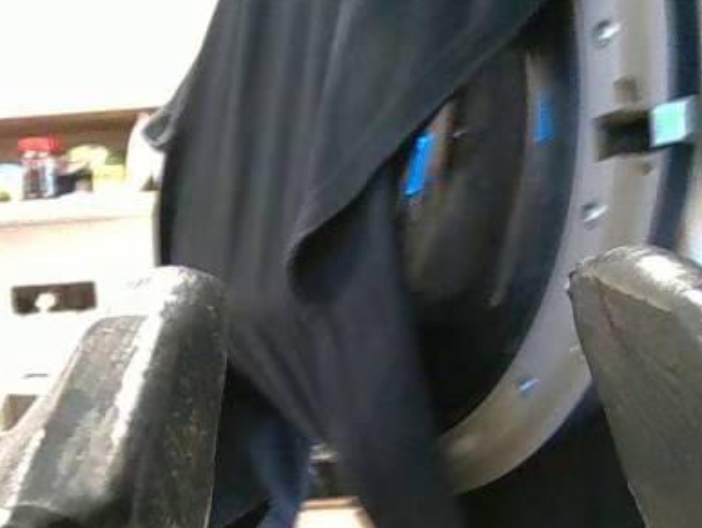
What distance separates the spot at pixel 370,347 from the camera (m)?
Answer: 0.340 metres
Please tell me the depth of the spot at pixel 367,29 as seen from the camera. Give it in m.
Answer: 0.345 metres
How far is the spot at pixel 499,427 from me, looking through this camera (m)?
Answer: 0.365 metres
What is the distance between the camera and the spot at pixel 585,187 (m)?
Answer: 0.312 metres
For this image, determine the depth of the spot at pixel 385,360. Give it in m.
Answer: 0.334 metres
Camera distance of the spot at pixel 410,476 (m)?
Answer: 0.325 metres
